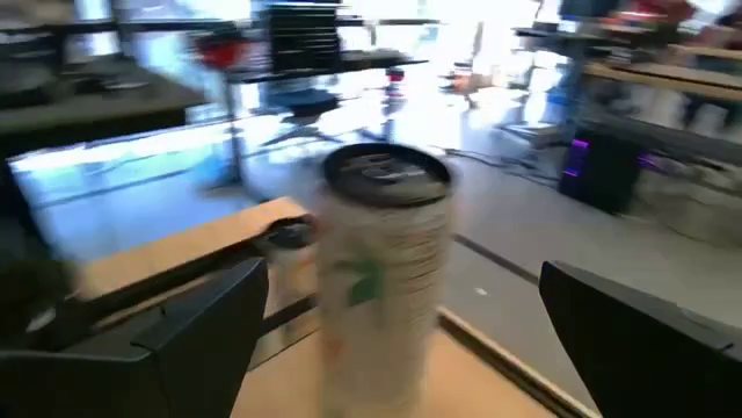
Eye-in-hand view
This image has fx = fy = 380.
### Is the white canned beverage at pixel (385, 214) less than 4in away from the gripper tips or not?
yep

